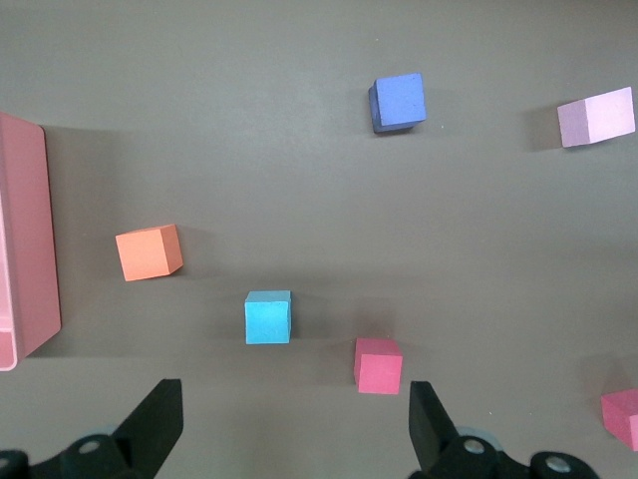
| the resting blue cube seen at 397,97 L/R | Right |
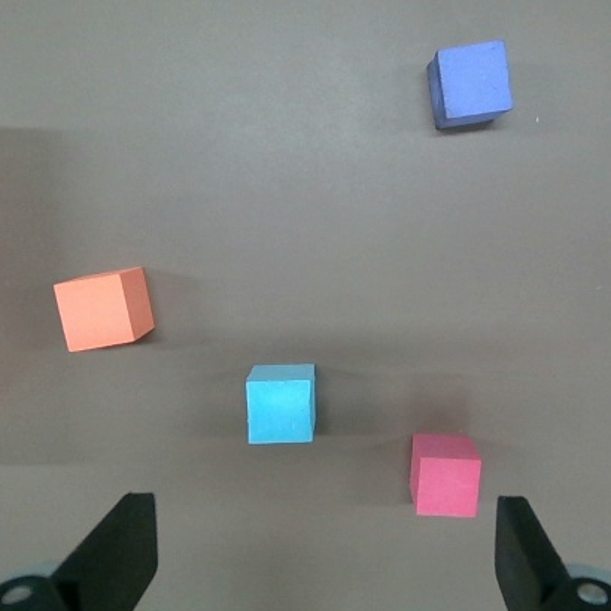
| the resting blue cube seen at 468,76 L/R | Right |
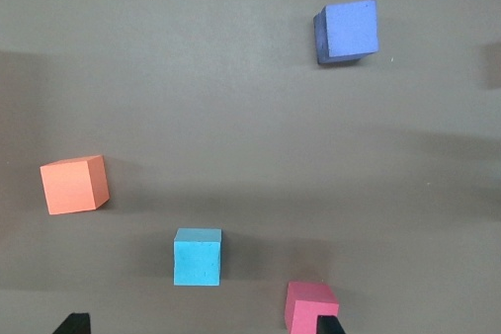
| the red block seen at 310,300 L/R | Right |
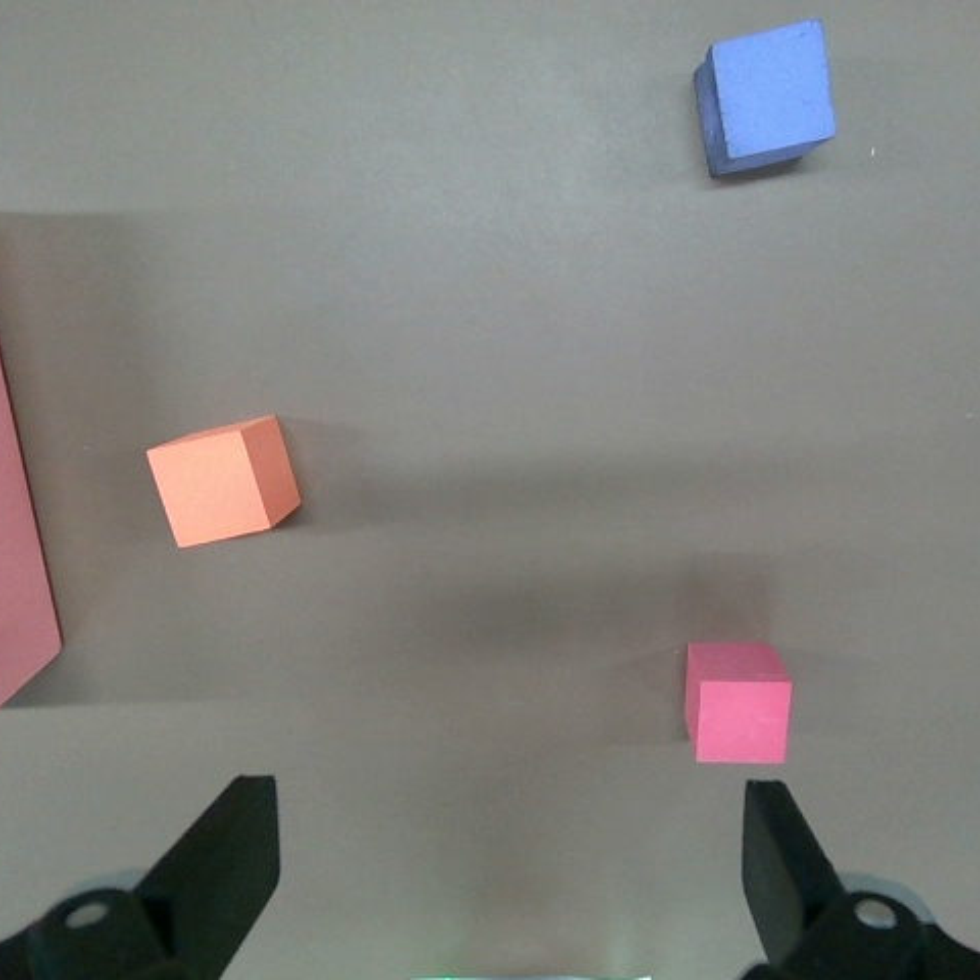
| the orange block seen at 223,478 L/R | Left |
